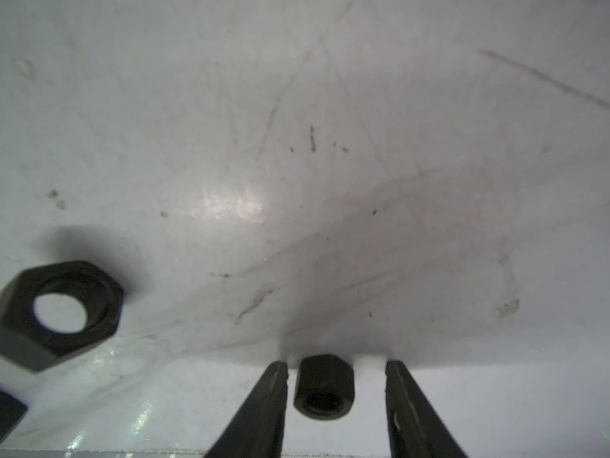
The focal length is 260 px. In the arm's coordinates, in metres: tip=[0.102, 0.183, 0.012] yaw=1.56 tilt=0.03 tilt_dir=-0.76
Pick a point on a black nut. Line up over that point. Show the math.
Black nut: pixel (323, 390)
Where the gripper would land: (338, 375)
Offset right in the picture ≈ -0.005 m
Offset up in the picture ≈ -0.002 m
Picture right, in the arm's axes = (cos(yaw), sin(yaw)) = (cos(1.56), sin(1.56)) = (0.011, 1.000)
Picture up, in the arm's axes = (-sin(yaw), cos(yaw)) = (-1.000, 0.011)
Move = offset right × picture right + offset up × picture up = -0.005 × (0.011, 1.000) + (-0.002) × (-1.000, 0.011) = (0.002, -0.005) m
Target = tip + move = (0.102, 0.183) + (0.002, -0.005) = (0.104, 0.178) m
Distance to move = √(0.002² + (-0.005)²) = 0.005 m
Lined up already (within 0.02 m)? 0.005 < 0.02, so yes
